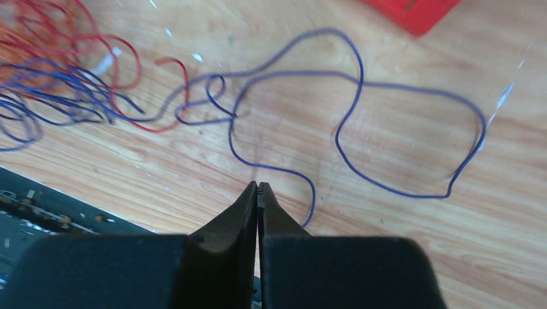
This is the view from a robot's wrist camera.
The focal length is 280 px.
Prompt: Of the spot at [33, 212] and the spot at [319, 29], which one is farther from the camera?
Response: The spot at [33, 212] is the more distant one.

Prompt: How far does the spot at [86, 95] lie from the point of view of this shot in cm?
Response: Approximately 20.2 cm.

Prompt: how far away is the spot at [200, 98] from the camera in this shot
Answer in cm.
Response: It's roughly 19.0 cm from the lens.

